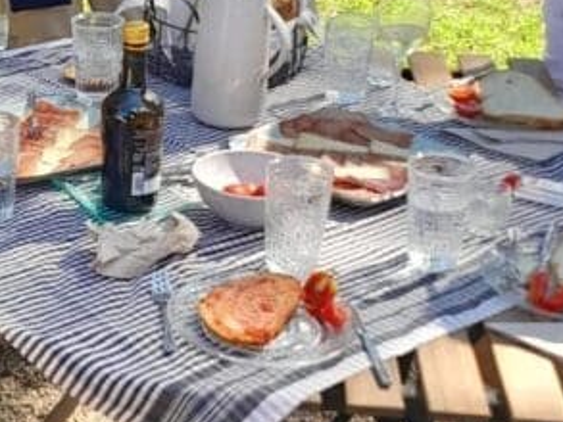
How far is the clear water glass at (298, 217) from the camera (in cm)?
188.1
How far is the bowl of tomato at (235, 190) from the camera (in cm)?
206.1
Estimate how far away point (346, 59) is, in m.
2.641
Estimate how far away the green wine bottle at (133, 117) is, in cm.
201.2
